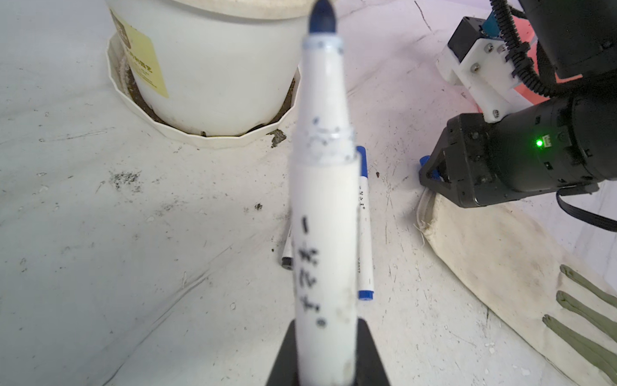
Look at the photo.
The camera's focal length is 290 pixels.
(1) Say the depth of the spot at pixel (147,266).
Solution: Roughly 0.209 m
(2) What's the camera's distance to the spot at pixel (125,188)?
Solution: Roughly 0.226 m
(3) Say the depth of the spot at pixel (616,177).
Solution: Roughly 0.149 m
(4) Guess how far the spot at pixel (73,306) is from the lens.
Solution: Roughly 0.191 m
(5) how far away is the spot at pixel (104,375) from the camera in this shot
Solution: Roughly 0.182 m
